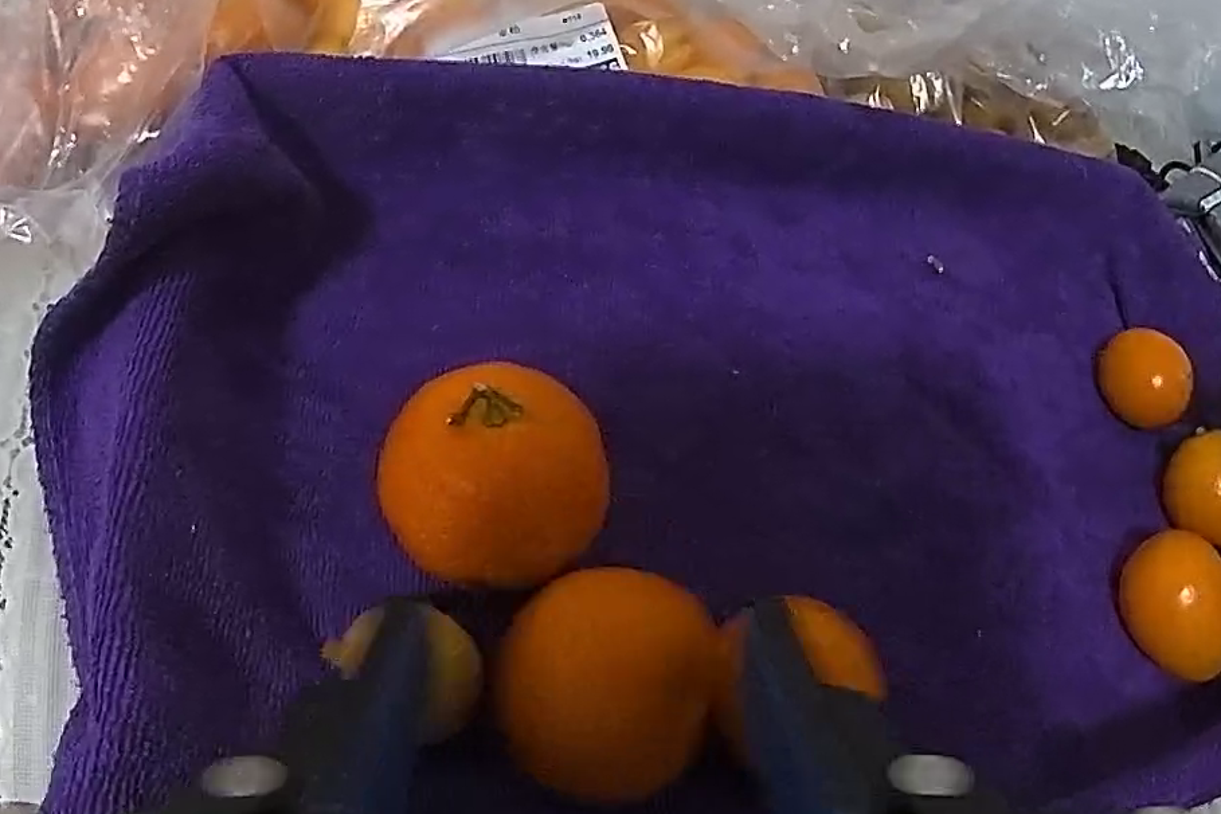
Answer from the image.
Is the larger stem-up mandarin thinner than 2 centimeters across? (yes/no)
No
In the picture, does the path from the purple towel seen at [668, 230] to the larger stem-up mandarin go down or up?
down
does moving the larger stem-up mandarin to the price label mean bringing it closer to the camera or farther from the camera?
farther
